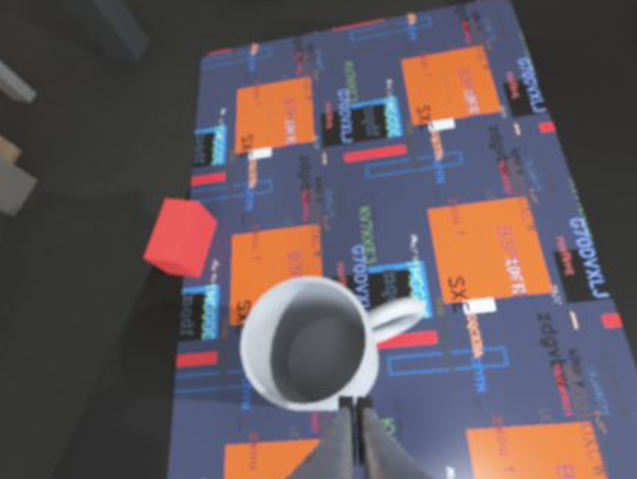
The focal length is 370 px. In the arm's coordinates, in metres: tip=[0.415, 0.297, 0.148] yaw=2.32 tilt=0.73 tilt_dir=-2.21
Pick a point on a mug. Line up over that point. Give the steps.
Mug: at (317, 342)
Spot straight below the gripper: (370, 406)
Error right in the image: about -0.040 m
Error up in the image: about 0.045 m
Image right, in the arm's axes = (cos(yaw), sin(yaw)) = (cos(2.32), sin(2.32)) = (-0.681, 0.732)
Image up, in the arm's axes = (-sin(yaw), cos(yaw)) = (-0.732, -0.681)
Move = error right * image right + error up * image up = -0.040 * (-0.681, 0.732) + 0.045 * (-0.732, -0.681) = (-0.006, -0.060) m
New position = tip + move = (0.415, 0.297) + (-0.006, -0.060) = (0.409, 0.237) m
Distance to move = sqrt((-0.006)^2 + (-0.060)^2) = 0.060 m
Lined up before the move (within 0.02 m)? 0.060 >= 0.02, so no
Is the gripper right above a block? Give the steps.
Block: at (181, 237)
Spot straight below the gripper: (370, 406)
Error right in the image: about -0.149 m
Error up in the image: about 0.123 m
Image right, in the arm's axes = (cos(yaw), sin(yaw)) = (cos(2.32), sin(2.32)) = (-0.681, 0.732)
Image up, in the arm's axes = (-sin(yaw), cos(yaw)) = (-0.732, -0.681)
Move = error right * image right + error up * image up = -0.149 * (-0.681, 0.732) + 0.123 * (-0.732, -0.681) = (0.011, -0.193) m
New position = tip + move = (0.415, 0.297) + (0.011, -0.193) = (0.426, 0.104) m
Distance to move = sqrt(0.011^2 + (-0.193)^2) = 0.193 m
Lined up (within 0.02 m)? 0.193 >= 0.02, so no
